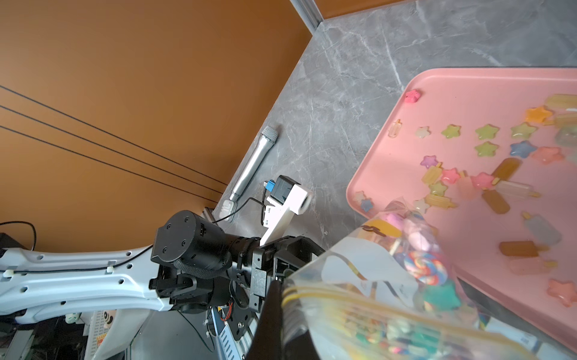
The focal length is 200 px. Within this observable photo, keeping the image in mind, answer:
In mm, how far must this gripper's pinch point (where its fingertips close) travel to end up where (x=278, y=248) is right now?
172

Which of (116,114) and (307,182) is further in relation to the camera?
(116,114)

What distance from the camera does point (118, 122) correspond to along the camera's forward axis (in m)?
0.516

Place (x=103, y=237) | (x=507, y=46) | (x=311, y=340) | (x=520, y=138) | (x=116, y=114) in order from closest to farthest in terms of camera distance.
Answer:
(x=311, y=340) → (x=520, y=138) → (x=507, y=46) → (x=116, y=114) → (x=103, y=237)

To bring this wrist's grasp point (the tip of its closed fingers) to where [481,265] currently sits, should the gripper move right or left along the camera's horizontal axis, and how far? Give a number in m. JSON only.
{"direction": "right", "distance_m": 0.235}

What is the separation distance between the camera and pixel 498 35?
0.317 meters

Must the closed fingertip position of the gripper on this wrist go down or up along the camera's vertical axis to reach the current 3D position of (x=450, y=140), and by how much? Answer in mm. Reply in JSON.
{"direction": "up", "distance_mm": 99}

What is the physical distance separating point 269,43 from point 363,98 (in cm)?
37.7

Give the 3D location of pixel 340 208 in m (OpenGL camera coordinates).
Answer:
(0.111, -0.059, -0.387)

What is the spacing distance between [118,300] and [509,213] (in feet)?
1.822

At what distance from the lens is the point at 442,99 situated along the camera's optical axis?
33.2 centimetres

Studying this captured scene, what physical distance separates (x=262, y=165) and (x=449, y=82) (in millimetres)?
442

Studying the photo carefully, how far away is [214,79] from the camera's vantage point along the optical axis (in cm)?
59.5

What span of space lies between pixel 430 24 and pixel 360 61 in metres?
0.138

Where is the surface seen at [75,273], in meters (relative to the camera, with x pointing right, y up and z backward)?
(-0.261, -0.116, -0.256)

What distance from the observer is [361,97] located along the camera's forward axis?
44.8 cm

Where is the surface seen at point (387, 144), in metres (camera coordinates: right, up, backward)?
(0.192, 0.053, -0.367)

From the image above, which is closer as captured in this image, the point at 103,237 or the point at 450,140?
the point at 450,140

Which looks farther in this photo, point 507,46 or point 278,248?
point 507,46

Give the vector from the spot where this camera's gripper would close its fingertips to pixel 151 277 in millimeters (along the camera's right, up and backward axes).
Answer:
(-183, -82, -186)

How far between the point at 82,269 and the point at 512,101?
1.997ft

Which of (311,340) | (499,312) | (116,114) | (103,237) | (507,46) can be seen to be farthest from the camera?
(103,237)

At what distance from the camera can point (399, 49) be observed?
428 millimetres

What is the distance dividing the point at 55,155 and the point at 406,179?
755mm

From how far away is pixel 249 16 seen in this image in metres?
0.589

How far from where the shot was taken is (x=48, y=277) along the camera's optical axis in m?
0.243

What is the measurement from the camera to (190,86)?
570 mm
